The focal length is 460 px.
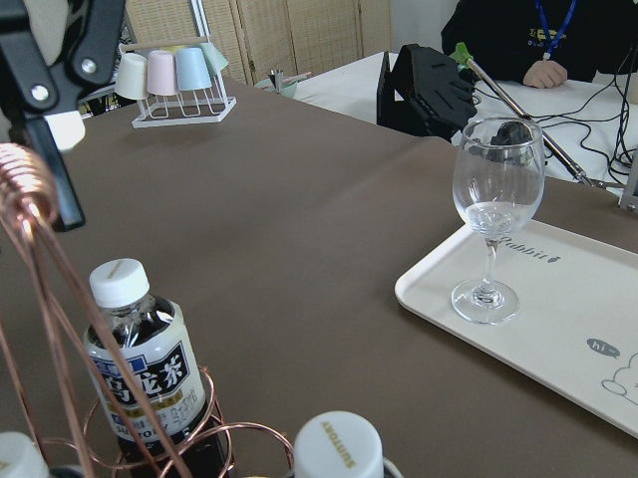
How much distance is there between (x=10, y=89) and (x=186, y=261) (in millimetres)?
439

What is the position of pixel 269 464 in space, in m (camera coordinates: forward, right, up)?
(0.384, -0.042, -0.189)

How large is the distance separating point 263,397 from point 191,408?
13.6 cm

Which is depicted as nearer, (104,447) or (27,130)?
(27,130)

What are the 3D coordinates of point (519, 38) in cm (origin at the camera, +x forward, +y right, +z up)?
(145.7, 63.2, 63.2)

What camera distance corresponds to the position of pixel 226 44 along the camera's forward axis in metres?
1.821

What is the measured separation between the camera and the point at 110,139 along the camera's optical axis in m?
1.073

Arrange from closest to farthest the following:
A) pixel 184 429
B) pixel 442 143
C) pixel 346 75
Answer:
1. pixel 184 429
2. pixel 442 143
3. pixel 346 75

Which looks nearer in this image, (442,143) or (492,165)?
(492,165)

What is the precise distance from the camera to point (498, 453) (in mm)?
363

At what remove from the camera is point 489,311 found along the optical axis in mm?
481

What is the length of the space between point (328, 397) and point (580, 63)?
1491mm

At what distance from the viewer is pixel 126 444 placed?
1.008ft

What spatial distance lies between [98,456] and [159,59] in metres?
0.852

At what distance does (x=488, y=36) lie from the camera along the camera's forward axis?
4.725ft

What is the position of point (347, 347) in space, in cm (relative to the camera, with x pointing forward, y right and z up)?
(47.4, 2.8, -11.3)

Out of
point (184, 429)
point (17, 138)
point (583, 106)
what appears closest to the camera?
point (17, 138)

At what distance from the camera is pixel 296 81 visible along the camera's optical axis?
144.1 centimetres

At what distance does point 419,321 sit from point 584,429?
174 millimetres

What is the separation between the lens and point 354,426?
166 millimetres

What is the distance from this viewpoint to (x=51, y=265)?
665 mm

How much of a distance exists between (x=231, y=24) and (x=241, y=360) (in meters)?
1.658

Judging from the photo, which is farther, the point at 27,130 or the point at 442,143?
the point at 442,143
